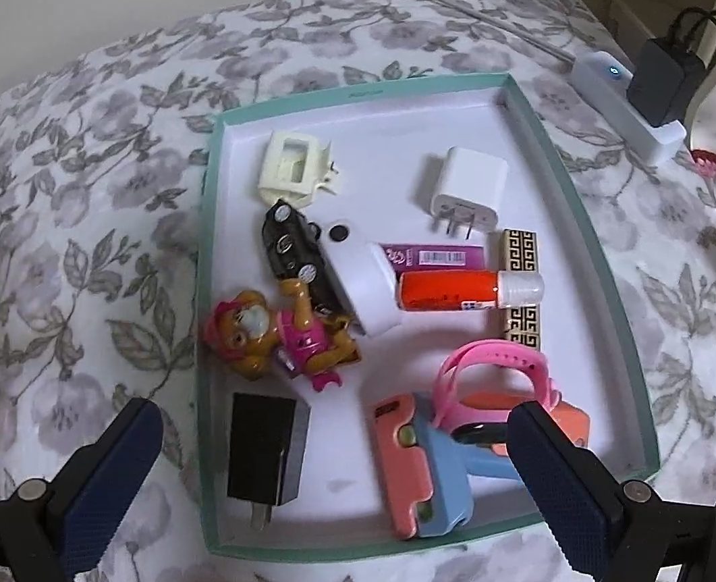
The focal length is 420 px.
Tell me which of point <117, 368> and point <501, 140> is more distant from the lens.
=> point <501, 140>
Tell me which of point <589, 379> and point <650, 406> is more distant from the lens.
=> point <589, 379>
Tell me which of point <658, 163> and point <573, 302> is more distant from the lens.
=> point <658, 163>
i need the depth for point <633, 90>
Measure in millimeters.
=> about 251 millimeters
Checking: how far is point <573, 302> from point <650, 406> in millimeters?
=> about 81 millimeters
